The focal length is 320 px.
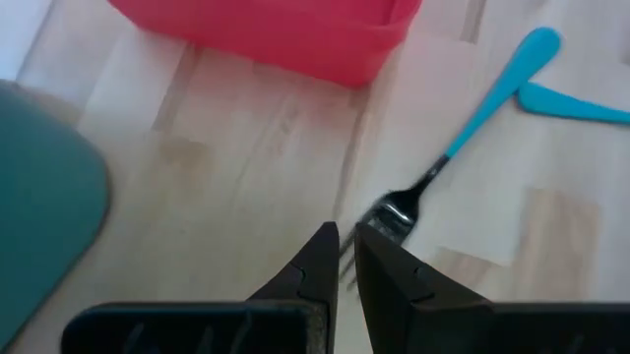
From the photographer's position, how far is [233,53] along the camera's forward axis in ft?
0.65

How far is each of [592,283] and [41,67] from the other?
349 millimetres

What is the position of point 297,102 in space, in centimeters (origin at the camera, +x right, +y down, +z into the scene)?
(-1.2, -4.7, 19.3)

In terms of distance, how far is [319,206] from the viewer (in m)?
0.18

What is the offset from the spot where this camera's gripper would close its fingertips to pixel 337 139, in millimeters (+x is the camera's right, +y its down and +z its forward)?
(1, -43, 79)

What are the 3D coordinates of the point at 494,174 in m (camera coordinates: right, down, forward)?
(0.102, -0.003, 0.184)

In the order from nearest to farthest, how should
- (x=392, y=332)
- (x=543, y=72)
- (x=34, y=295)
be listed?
(x=392, y=332) → (x=34, y=295) → (x=543, y=72)

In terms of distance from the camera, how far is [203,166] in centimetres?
18.6

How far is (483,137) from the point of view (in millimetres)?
188

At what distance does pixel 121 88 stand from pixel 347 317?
0.19 metres

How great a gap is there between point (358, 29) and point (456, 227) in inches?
4.61

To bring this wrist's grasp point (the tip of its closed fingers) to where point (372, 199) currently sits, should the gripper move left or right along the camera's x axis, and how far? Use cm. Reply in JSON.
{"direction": "right", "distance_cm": 2.1}

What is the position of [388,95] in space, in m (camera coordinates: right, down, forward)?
(0.043, -0.051, 0.193)

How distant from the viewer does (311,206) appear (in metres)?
0.18

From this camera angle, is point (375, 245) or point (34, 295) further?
point (34, 295)

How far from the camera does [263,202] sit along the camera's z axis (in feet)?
0.60

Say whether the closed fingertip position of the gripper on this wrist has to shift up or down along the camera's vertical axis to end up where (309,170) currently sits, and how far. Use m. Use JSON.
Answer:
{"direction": "up", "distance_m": 0.025}

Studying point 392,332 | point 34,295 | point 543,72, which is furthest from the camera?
point 543,72

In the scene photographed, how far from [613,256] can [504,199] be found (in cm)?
6.5

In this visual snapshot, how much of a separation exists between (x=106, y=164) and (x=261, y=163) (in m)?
0.09

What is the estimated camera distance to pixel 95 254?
0.582 ft

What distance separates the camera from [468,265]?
17.4 cm

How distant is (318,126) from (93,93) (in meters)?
0.14

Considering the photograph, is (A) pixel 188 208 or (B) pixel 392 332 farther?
(A) pixel 188 208

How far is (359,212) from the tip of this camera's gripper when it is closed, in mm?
72

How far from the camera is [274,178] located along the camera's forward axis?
184 mm
